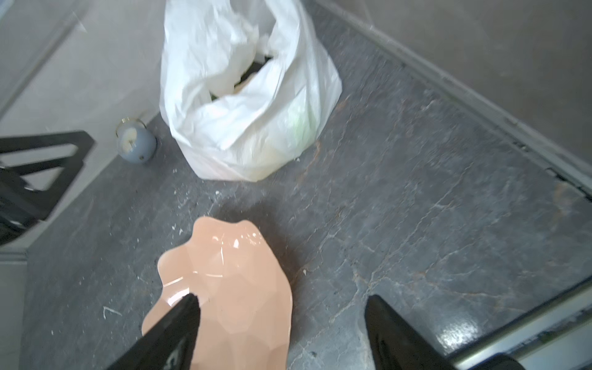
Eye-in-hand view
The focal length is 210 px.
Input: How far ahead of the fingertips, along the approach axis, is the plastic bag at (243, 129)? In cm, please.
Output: 14.9
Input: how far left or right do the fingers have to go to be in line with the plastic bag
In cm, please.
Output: left 3.8
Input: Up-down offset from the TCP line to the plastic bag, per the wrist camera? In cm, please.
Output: up 4.0
